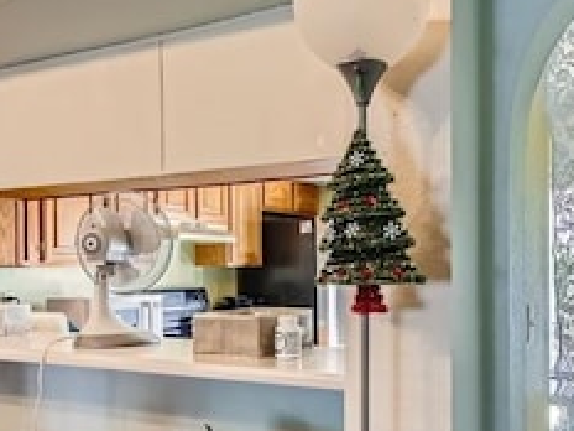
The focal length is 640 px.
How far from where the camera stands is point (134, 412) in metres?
1.96

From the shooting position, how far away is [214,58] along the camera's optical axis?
179cm

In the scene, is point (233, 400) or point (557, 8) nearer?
point (557, 8)

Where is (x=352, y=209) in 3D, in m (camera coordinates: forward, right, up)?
(1.08, 0.12, 0.00)

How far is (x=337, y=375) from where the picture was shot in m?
1.27

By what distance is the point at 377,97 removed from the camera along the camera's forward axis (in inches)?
47.2

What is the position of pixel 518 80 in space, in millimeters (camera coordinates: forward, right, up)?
(1243, 461, 259)

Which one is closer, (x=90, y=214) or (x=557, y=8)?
(x=557, y=8)

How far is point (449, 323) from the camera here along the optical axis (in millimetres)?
1099

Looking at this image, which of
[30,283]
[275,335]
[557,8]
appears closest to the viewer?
[557,8]

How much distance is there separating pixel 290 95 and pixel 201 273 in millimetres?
2136

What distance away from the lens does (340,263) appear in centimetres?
107

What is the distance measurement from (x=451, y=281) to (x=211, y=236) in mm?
1477

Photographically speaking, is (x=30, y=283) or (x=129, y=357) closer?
(x=129, y=357)

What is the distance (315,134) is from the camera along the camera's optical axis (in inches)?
63.4

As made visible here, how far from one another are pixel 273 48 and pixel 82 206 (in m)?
1.19

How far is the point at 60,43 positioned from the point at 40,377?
1.04m

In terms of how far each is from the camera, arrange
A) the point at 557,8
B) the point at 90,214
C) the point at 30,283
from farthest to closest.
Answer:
the point at 30,283
the point at 90,214
the point at 557,8

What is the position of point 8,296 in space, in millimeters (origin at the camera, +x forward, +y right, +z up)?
(2794, -1148, -358)

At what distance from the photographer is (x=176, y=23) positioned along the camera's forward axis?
182 cm

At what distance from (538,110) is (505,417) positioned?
91 cm

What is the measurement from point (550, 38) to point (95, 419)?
169 cm

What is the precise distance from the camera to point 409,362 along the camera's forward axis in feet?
3.70
